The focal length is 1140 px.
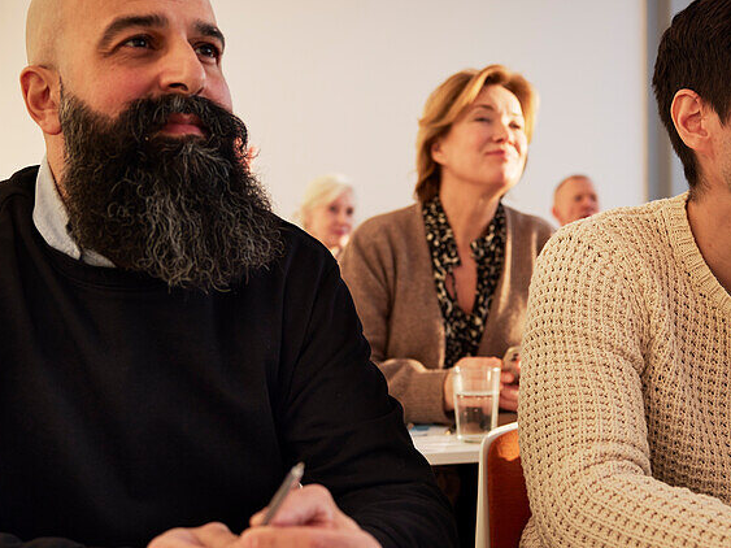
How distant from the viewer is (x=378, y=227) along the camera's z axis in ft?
10.4

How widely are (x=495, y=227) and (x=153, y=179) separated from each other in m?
1.86

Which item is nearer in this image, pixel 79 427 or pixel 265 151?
pixel 79 427

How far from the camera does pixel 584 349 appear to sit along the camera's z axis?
4.53ft

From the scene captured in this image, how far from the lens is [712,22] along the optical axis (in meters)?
1.60

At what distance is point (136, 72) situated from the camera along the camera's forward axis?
1.53 m

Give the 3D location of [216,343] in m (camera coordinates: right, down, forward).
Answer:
(-0.18, 0.09, 1.41)

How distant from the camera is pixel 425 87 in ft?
22.4

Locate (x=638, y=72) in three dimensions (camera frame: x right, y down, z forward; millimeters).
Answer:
(1745, -1292, 7180)

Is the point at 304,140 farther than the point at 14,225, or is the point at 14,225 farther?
the point at 304,140

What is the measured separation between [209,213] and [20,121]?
508 cm

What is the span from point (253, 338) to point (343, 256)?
1.75 meters

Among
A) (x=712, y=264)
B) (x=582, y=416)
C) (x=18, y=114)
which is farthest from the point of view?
(x=18, y=114)

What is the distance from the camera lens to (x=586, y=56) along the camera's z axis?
23.2 ft

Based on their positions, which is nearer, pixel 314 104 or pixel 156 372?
pixel 156 372

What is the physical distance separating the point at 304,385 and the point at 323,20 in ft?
18.0

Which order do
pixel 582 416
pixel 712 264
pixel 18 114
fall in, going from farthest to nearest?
1. pixel 18 114
2. pixel 712 264
3. pixel 582 416

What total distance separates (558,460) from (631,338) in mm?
213

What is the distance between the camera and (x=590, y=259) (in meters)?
1.49

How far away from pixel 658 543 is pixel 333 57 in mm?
5760

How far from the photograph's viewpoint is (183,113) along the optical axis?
151cm

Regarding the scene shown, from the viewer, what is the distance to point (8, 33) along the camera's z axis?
623 cm

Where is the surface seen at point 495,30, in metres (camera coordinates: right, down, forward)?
(0.80, -1.49, 6.94)
